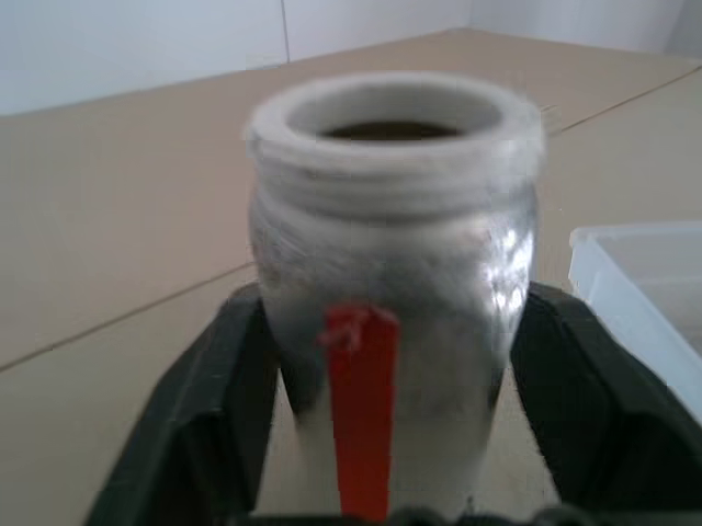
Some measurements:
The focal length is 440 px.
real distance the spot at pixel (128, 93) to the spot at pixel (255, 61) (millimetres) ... 167
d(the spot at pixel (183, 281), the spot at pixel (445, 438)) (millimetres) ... 160
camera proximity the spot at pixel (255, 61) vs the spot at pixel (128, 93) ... spot at pixel (128, 93)
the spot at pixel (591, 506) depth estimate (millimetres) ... 65
